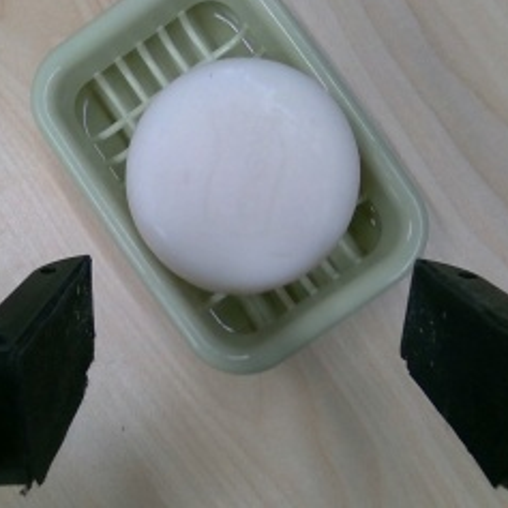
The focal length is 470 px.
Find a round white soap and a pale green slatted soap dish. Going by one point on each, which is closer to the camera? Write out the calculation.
Round white soap: pixel (243, 170), depth: about 12.3 cm
Pale green slatted soap dish: pixel (380, 198), depth: about 14.9 cm
Compare the depths: 12.3 < 14.9
Answer: round white soap
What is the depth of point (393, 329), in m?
0.175
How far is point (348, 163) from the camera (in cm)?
12.2
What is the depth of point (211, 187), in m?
0.123
